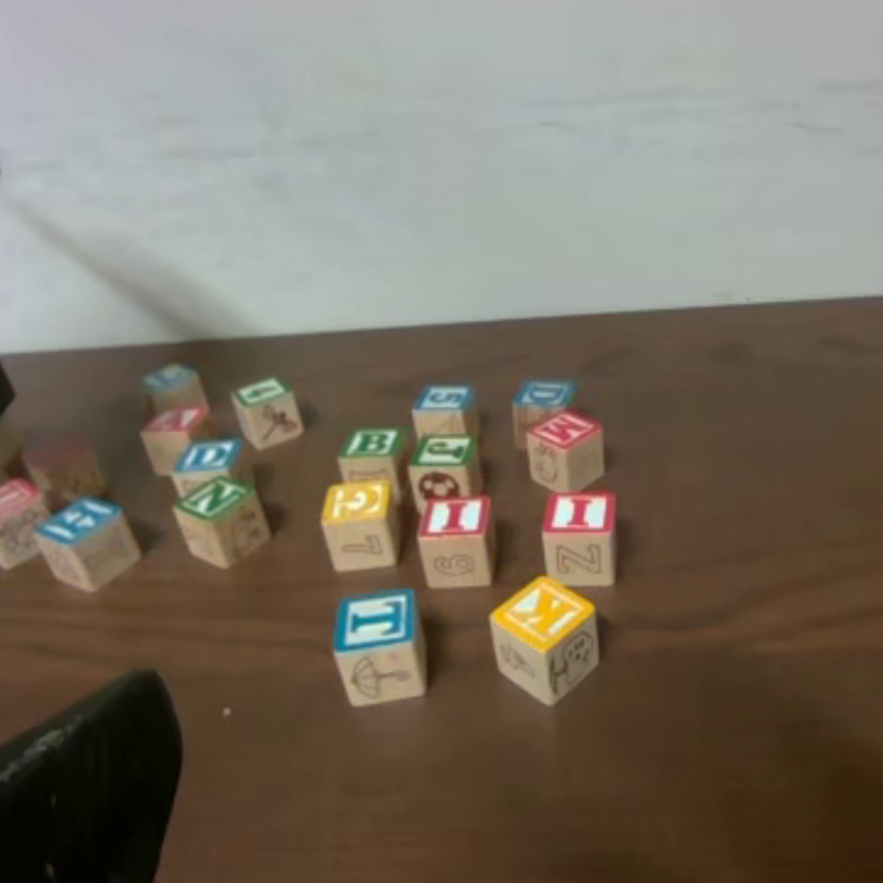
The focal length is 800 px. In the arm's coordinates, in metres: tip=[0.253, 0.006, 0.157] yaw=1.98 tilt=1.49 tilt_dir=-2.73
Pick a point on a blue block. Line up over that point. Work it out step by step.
Blue block: pixel (376, 631)
Where the gripper would land: below the image
Offset right in the image ~ -0.080 m
Offset up in the image ~ 0.162 m
Image right, in the arm's axes = (cos(yaw), sin(yaw)) = (cos(1.98), sin(1.98)) = (-0.398, 0.917)
Image up, in the arm's axes = (-sin(yaw), cos(yaw)) = (-0.917, -0.398)
Move = offset right * image right + offset up * image up = -0.080 * (-0.398, 0.917) + 0.162 * (-0.917, -0.398) = (-0.117, -0.138) m
New position = tip + move = (0.253, 0.006) + (-0.117, -0.138) = (0.136, -0.132) m
Distance to move = sqrt((-0.117)**2 + (-0.138)**2) = 0.181 m
Lined up before moving (within 0.02 m)? 0.181 >= 0.02, so no
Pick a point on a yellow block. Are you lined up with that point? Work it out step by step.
Yellow block: pixel (545, 624)
Where the gripper would land: below the image
Offset right in the image ~ -0.016 m
Offset up in the image ~ 0.162 m
Image right, in the arm's axes = (cos(yaw), sin(yaw)) = (cos(1.98), sin(1.98)) = (-0.398, 0.917)
Image up, in the arm's axes = (-sin(yaw), cos(yaw)) = (-0.917, -0.398)
Move = offset right * image right + offset up * image up = -0.016 * (-0.398, 0.917) + 0.162 * (-0.917, -0.398) = (-0.142, -0.079) m
New position = tip + move = (0.253, 0.006) + (-0.142, -0.079) = (0.111, -0.073) m
Distance to move = sqrt((-0.142)**2 + (-0.079)**2) = 0.162 m
Lined up (within 0.02 m)? 0.162 >= 0.02, so no
